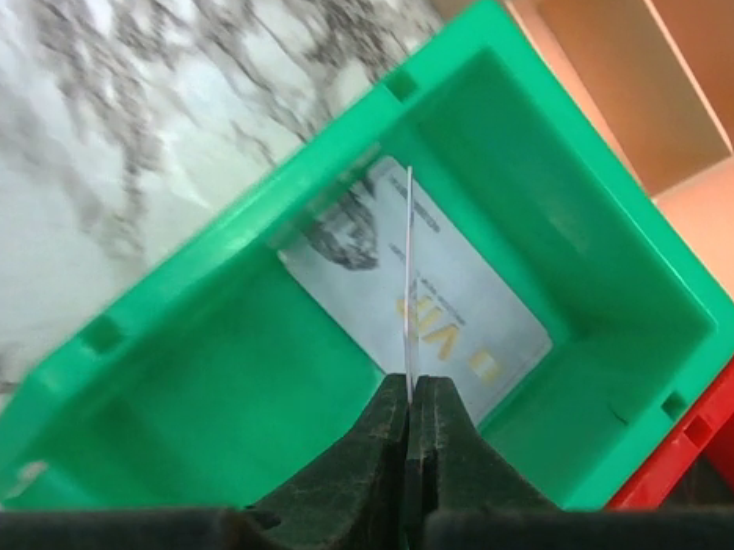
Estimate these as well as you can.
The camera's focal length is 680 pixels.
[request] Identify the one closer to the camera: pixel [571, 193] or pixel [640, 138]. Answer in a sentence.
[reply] Of pixel [571, 193] and pixel [640, 138], nearest the camera position is pixel [571, 193].
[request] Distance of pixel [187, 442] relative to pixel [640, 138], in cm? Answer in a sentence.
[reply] Pixel [640, 138] and pixel [187, 442] sit about 18.7 cm from each other.
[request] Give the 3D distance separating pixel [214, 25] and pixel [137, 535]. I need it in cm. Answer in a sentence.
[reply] The direct distance between pixel [214, 25] and pixel [137, 535] works out to 23.1 cm.
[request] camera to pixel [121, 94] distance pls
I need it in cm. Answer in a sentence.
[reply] The depth of pixel [121, 94] is 23.3 cm.
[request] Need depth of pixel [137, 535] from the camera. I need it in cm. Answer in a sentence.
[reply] The distance from the camera to pixel [137, 535] comes out to 3.4 cm.
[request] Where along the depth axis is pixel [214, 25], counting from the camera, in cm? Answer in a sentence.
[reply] Seen from the camera, pixel [214, 25] lies at a depth of 24.0 cm.
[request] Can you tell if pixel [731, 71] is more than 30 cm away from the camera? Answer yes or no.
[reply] no
